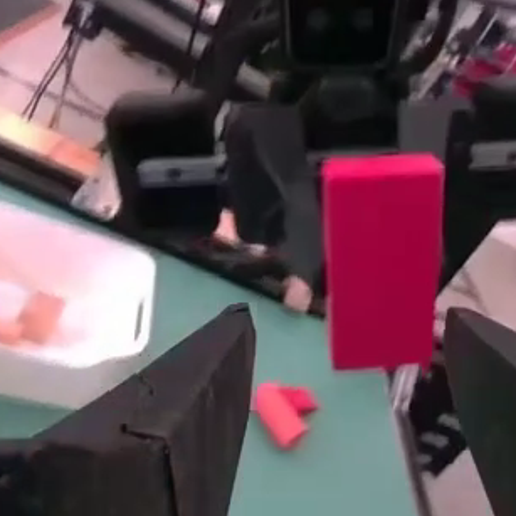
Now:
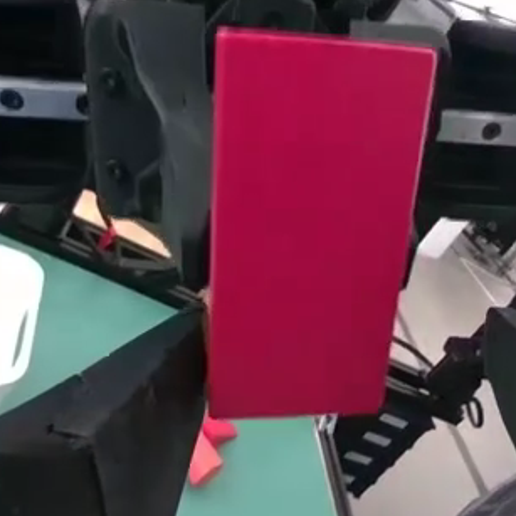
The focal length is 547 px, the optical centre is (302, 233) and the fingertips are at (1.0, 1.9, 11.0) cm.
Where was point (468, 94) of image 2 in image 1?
[492, 129]
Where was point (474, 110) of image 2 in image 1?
[499, 140]
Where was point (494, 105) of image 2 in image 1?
[515, 135]
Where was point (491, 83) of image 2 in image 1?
[510, 120]
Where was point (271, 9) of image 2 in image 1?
[341, 95]
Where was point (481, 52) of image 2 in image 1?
[498, 103]
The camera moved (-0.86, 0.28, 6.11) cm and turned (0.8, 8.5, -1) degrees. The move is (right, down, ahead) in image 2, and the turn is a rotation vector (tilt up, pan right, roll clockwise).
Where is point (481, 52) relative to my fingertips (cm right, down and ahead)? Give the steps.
Same point in image 1: (498, 103)
Lens distortion: small
Without the rotation = (498, 103) rotated by (-0.8, -8.5, 1) degrees = (412, 119)
Parallax in x = 412 - 481 = -69 px
Pixels from centre = 412 - 302 = 110 px
Depth = (focal length · move right - pixels from centre · move ahead) / parallax = (547 · (-0.86) - 110 · 6.11) / (-69) = (-470.42 - 672.1) / (-69) = -1142.52 / (-69) = 16.6 cm
Right of the camera = (x - centre x) · depth / focal length = (481 - 302) · 16.6 / 547 = 5.4 cm
Down from the camera = (y - centre y) · depth / focal length = (52 - 233) · 16.6 / 547 = -5.5 cm
From the fingertips = (right, down, depth) - fingertips = (5.4, -5.5, 16.6) - (1.0, 1.9, 11.0) = (4.4, -7.4, 5.6) cm
Between the fingers? no
